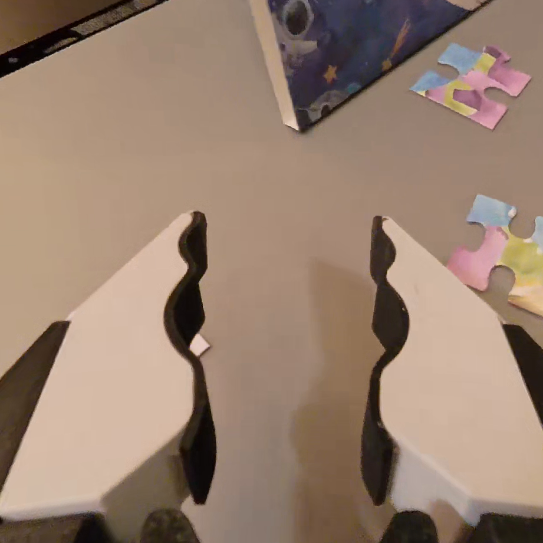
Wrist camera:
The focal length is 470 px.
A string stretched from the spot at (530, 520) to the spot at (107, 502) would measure 2in.
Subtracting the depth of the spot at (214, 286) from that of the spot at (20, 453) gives -5in.
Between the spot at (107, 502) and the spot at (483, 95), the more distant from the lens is the spot at (483, 95).
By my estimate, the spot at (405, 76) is 10in from the camera.
